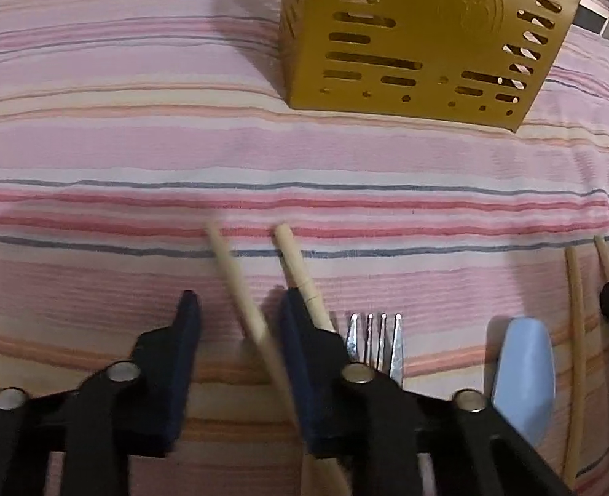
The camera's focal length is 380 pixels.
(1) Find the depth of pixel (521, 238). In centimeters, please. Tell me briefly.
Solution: It's roughly 15.8 centimetres from the lens.
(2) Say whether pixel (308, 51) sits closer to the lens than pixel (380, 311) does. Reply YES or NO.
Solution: NO
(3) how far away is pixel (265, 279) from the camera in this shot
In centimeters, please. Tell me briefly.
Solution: Depth: 13.2 centimetres.
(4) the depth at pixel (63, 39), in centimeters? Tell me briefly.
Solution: I'd say 18.4 centimetres.
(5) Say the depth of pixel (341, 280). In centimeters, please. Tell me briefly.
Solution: That's 13.6 centimetres.
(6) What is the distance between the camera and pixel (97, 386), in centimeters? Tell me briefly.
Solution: It's 6.9 centimetres away.
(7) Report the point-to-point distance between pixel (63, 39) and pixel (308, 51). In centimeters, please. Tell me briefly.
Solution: Looks like 16.8 centimetres.
